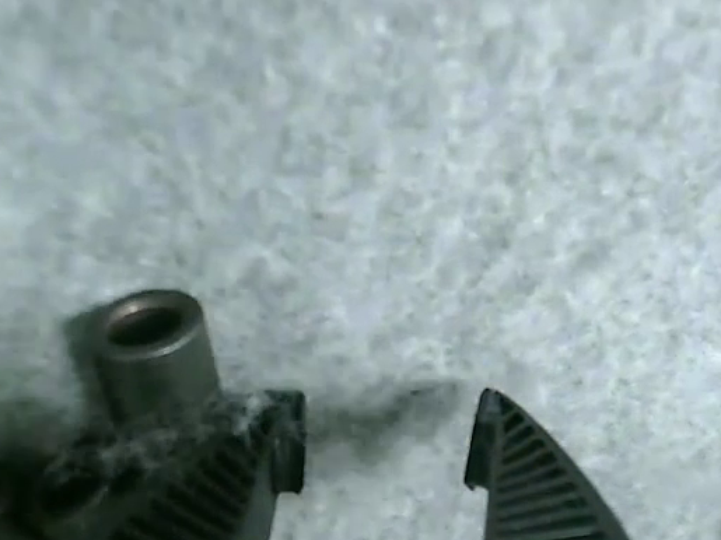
Prompt: Along the viewing direction, how far away is the sleeves near [153, 339]? In cm, please.
Response: 11.2 cm

Prompt: Straight-line distance, the spot at [324, 528] to the sleeves near [153, 339]? In cm, please.
Response: 7.0 cm

Prompt: What's the camera depth reading for the spot at [247, 224]? In cm, please.
Response: 11.0 cm

Prompt: From the camera, how far is the spot at [395, 375]? In cm, please.
Response: 13.3 cm

Prompt: Compare the depth of the spot at [681, 213] and the spot at [324, 528]; which is closer to the camera?
Response: the spot at [681, 213]

Prompt: depth from camera for the spot at [387, 374]
In cm, please.
Response: 13.2 cm

Prompt: does the camera sit more than 7 cm from the spot at [720, 325]
Response: yep

Prompt: What's the distance to the spot at [461, 420] from the camera position? In cm, please.
Response: 14.3 cm

